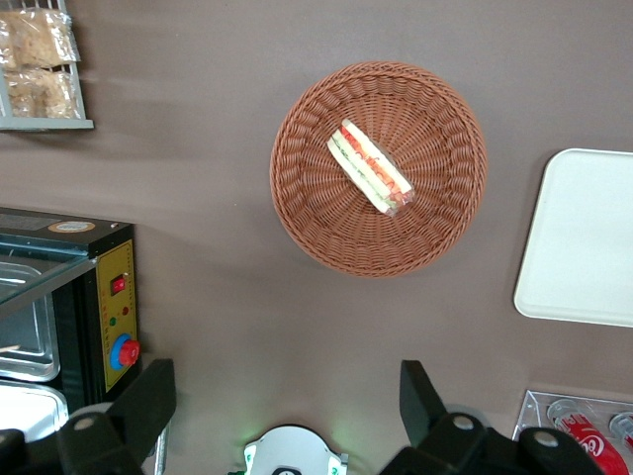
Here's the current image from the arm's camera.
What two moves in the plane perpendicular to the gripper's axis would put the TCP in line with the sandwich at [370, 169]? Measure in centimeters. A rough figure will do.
right 8 cm; up 9 cm
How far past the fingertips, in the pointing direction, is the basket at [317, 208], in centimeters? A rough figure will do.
43 cm
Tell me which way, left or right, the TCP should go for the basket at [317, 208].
right
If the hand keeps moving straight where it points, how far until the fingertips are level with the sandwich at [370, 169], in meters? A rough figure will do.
0.33 m
